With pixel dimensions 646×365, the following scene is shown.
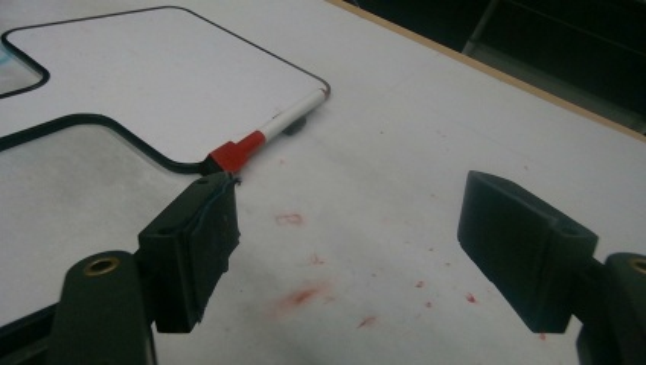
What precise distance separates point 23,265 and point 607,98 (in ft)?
5.923

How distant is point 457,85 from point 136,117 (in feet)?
1.026

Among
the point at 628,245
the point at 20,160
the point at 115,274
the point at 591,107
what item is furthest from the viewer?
the point at 591,107

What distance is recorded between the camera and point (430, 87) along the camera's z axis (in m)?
0.343

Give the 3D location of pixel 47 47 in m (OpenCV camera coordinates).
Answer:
(-0.200, -0.098, 0.240)

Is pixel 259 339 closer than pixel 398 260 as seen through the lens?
Yes

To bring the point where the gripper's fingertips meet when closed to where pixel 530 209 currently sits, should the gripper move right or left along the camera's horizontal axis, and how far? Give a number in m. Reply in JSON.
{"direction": "right", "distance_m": 0.038}

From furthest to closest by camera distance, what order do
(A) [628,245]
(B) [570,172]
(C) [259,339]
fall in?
(B) [570,172] → (A) [628,245] → (C) [259,339]

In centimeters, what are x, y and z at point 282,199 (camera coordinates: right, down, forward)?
(-2.3, 1.0, 19.0)

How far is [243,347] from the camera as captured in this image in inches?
5.16

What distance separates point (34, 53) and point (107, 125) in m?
0.098

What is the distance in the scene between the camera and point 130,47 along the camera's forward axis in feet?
0.871

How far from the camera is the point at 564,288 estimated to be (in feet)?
0.227

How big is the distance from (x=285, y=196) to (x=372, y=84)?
17.7 cm

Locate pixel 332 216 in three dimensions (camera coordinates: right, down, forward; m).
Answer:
(0.006, 0.020, 0.190)

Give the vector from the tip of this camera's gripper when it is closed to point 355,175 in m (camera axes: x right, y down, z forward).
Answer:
(0.013, -0.011, 0.106)

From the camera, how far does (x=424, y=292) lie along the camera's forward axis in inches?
6.58

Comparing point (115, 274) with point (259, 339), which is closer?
point (115, 274)

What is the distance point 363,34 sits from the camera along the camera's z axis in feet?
1.349

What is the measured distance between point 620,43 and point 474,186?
65.74 inches

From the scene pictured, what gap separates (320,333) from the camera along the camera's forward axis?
141 millimetres

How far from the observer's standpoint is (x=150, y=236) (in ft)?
0.214

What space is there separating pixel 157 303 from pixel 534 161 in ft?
1.003

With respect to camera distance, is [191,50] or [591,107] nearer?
[191,50]

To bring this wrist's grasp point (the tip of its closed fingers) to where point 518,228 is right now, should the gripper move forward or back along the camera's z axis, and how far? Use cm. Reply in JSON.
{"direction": "back", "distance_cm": 3.5}

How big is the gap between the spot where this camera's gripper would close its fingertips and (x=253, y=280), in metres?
0.068

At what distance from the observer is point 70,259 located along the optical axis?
0.140m
